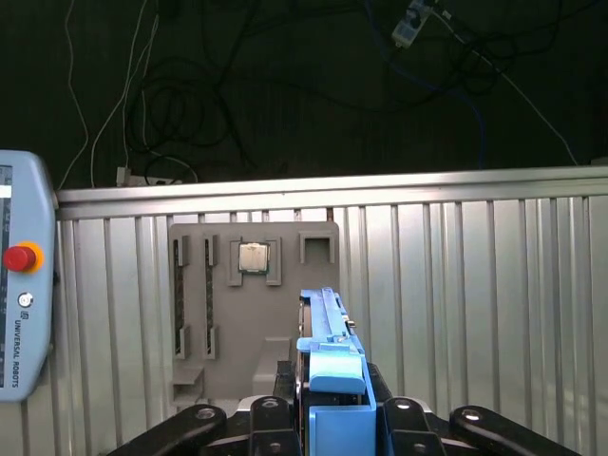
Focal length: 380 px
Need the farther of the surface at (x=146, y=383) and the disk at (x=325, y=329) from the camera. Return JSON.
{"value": "surface at (x=146, y=383)"}
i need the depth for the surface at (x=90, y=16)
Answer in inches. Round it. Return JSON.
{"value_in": 52}
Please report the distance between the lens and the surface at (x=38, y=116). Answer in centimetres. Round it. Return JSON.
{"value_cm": 132}
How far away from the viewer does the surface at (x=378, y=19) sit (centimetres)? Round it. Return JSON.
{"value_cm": 129}
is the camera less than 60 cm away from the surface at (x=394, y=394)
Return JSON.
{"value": true}
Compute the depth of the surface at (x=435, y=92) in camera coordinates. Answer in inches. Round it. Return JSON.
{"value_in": 52}
